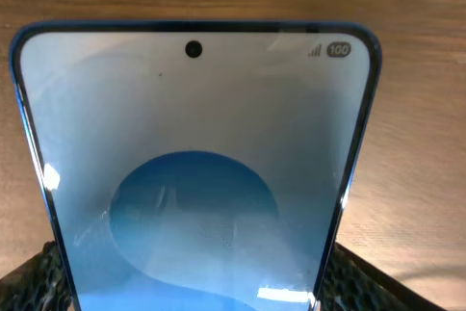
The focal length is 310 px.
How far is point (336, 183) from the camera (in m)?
0.068
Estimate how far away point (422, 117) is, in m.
0.207
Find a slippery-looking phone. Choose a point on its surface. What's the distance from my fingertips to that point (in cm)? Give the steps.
Where the fingertips would meet: pixel (195, 260), depth ≈ 9.5 cm
Slippery-looking phone: pixel (195, 118), depth ≈ 6.1 cm
Ahead = object depth - fingertip depth = 6.1 - 9.5 = -3.4 cm
Right of the fingertips ≈ 0.0 cm
Down from the fingertips ≈ -4.0 cm
Distance = sqrt(ahead^2 + right^2 + down^2) = sqrt((-3.4)^2 + 0.0^2 + (-4.0)^2) = 5.2 cm
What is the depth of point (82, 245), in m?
0.076
